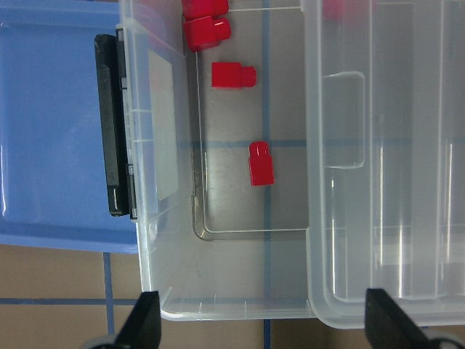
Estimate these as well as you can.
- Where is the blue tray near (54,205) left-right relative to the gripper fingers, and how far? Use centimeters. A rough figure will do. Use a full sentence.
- In the left-right direction, the blue tray near (54,205) is displaced from the claw by 28 cm left.
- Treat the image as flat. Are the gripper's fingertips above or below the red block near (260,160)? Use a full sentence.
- The gripper's fingertips appear below the red block near (260,160) in the image.
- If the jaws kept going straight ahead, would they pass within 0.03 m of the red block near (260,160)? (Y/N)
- N.
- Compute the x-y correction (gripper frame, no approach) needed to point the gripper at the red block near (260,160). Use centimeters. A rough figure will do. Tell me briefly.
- It's 2 cm right and 5 cm up.
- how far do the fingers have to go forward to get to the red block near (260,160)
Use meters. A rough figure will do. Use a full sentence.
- The remaining forward travel before the fingers are even with the red block near (260,160) is 0.29 m.
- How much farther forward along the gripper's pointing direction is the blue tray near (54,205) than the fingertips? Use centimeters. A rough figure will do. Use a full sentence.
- The axial distance from the jaws to the blue tray near (54,205) is 33 cm.
